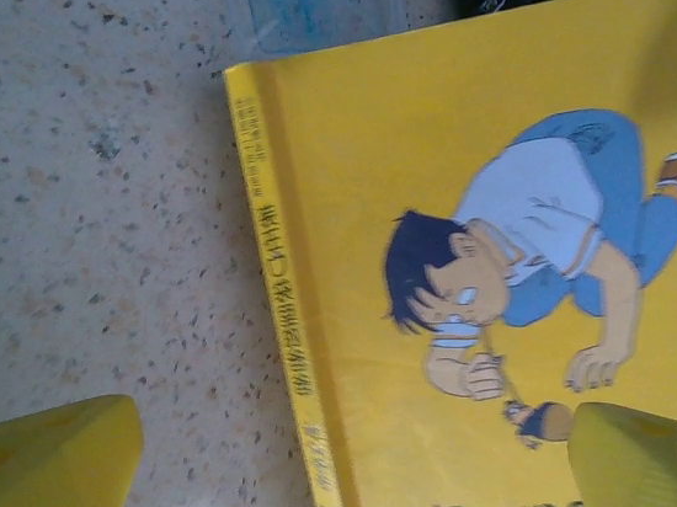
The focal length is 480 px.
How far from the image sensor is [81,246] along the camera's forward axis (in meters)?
0.12

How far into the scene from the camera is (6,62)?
0.358ft

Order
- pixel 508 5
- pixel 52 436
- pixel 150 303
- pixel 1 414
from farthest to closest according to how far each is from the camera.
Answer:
pixel 508 5 → pixel 150 303 → pixel 1 414 → pixel 52 436

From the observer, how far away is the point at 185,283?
5.55 inches

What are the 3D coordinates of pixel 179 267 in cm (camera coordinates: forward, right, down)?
(13.9, -4.6, 0.4)

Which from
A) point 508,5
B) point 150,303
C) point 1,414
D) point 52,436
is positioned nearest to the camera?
point 52,436

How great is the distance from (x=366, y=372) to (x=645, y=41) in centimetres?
11.9

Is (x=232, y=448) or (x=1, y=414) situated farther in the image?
(x=232, y=448)

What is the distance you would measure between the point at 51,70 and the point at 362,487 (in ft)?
0.50

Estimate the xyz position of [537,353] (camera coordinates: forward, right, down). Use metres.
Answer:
(0.139, 0.058, 0.029)

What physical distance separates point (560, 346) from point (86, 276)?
0.13 metres

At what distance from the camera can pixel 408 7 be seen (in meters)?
0.20

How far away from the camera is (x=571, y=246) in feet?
0.43

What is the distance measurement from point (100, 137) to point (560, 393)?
0.15 metres

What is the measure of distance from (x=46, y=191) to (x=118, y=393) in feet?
0.18

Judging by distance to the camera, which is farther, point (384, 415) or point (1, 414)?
point (384, 415)

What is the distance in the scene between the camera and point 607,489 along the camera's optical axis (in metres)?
0.08

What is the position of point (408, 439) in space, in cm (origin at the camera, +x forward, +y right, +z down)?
(15.2, 2.2, 5.9)

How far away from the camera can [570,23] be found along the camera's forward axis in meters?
0.12

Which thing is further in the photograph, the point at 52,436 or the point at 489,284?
the point at 489,284

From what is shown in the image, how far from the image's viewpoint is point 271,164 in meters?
0.14

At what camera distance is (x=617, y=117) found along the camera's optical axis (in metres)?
0.12

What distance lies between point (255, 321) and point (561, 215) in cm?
9.9
